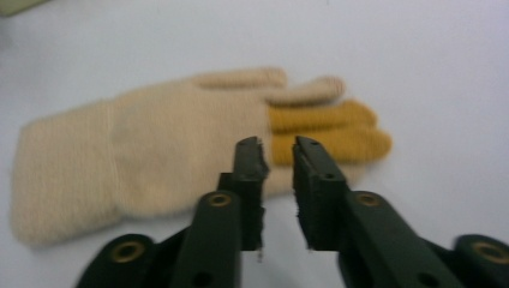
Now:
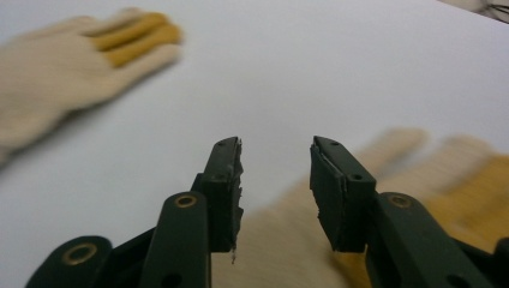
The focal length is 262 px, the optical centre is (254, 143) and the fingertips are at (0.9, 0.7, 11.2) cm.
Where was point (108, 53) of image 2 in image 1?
[281, 136]
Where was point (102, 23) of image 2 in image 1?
[291, 92]
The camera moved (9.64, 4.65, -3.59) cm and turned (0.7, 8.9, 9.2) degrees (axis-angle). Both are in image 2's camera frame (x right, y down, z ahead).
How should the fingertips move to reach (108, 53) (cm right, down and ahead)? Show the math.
Same point in image 1: (281, 136)
Lens distortion: small
Corrected for the turn = (281, 136) rotated by (-0.7, -8.9, -9.2) degrees = (239, 138)
Shift in x = 239 − 108 = 131 px
Pixels from centre = 239 − 254 = -15 px
Depth = (focal length × move right − pixels from centre × move ahead) ÷ shift = (262 × 9.64 − (-15) × (-3.59)) ÷ 131 = (2525.68 − 53.85) ÷ 131 = 2471.83 ÷ 131 = 18.9 cm
Right of the camera = (x − centre x) × depth ÷ focal length = (108 − 254) × 18.9 ÷ 262 = -10.5 cm
Down from the camera = (y − centre y) × depth ÷ focal length = (53 − 143) × 18.9 ÷ 262 = -6.5 cm
From the fingertips = (right, down, depth) − fingertips = (-10.5, -6.5, 18.9) − (0.9, 0.7, 11.2) = (-11.4, -7.2, 7.7) cm
Between the fingers? no
